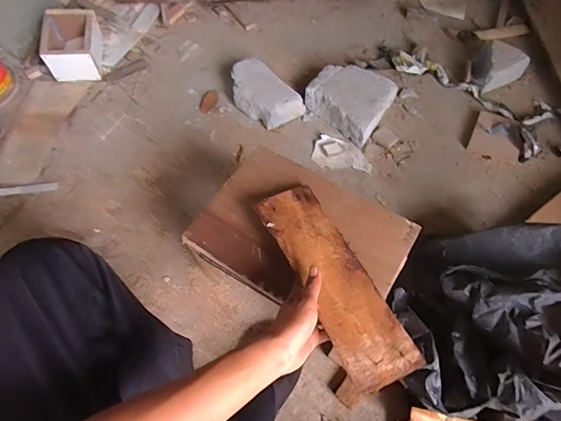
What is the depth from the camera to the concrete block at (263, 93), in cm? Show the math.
Edges: (234, 64), (297, 118)
Physical span across the line of sight ≈ 22.2 cm
Span in the image = √((297 - 234)² + (118 - 64)²) = 83 px
Focal length ≈ 370 px
Distance from the camera = focal length · physical span / span in the image = 370 · 22.2 / 83 = 99.0 cm
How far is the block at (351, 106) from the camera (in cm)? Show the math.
Edges: (318, 73), (381, 119)
Physical span across the line of sight ≈ 20.4 cm
Span in the image = √((381 - 318)² + (119 - 73)²) = 78 px
Distance from the camera = focal length · physical span / span in the image = 370 · 20.4 / 78 = 96.8 cm
